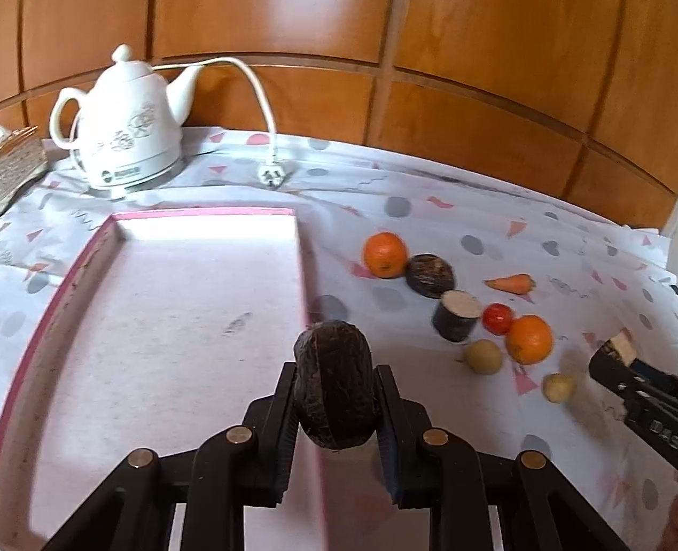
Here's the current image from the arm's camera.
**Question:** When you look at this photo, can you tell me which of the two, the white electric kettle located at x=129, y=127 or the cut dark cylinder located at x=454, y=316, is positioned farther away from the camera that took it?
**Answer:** white electric kettle

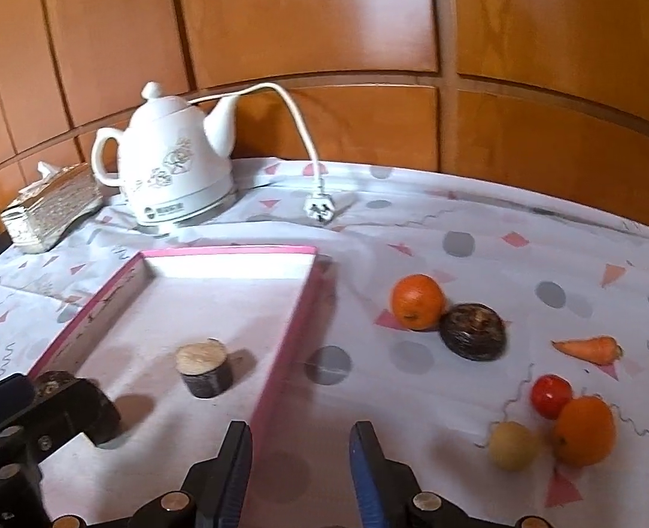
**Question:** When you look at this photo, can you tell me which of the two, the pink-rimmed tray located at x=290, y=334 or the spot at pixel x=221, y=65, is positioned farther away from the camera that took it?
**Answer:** spot at pixel x=221, y=65

